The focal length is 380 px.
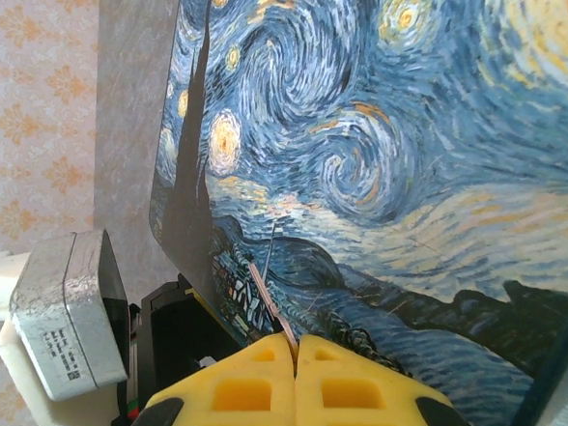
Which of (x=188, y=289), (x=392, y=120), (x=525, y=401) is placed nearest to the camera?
(x=525, y=401)

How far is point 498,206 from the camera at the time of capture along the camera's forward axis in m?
0.065

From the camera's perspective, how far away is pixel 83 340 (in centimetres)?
11.7

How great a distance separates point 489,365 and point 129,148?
459mm

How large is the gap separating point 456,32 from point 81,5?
28.05 inches

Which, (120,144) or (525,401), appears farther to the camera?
(120,144)

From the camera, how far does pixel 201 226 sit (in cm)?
14.8

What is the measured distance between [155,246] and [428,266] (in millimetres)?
353

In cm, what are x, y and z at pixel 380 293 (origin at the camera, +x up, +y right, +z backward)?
(-1.8, 2.1, -8.3)

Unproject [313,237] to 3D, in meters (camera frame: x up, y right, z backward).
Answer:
(-0.006, 0.008, -0.099)

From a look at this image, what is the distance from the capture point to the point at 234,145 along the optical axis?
0.130m

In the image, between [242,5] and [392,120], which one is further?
[242,5]

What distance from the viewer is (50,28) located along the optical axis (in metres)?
0.586

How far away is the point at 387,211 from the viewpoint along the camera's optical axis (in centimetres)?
8.3

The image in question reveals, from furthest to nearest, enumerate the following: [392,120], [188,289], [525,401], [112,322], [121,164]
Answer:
[121,164]
[188,289]
[112,322]
[392,120]
[525,401]

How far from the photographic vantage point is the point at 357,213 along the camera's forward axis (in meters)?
0.089

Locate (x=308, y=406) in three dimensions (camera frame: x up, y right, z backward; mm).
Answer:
(-32, 4, -62)

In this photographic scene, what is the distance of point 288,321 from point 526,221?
66 mm

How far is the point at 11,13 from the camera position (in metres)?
0.557

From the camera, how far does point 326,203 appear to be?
9.7 centimetres

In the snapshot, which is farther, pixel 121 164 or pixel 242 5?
pixel 121 164

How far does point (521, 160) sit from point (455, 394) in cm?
4.5

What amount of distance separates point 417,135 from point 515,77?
20 millimetres
